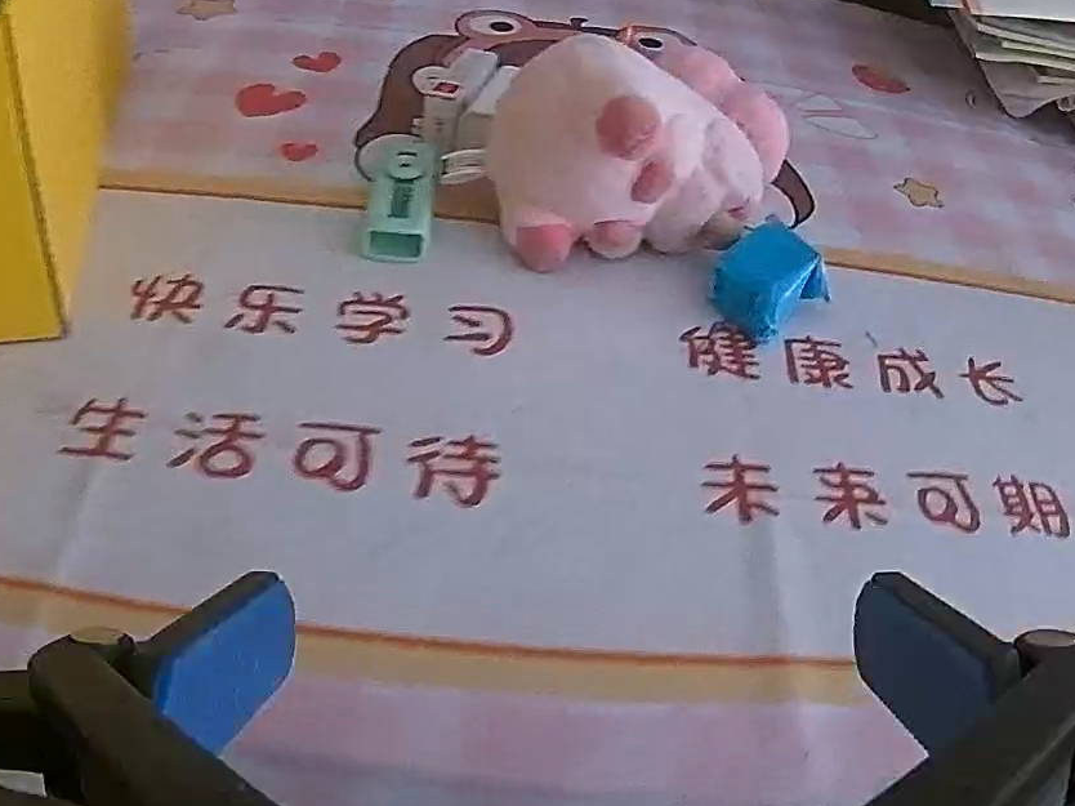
Operator: Is the claim 'the small blue block at (x=765, y=272) is not on the left side of the photo' correct?
Robot: Yes.
Operator: Which side of the image is free of the small blue block at (x=765, y=272), right or left?
Robot: Left.
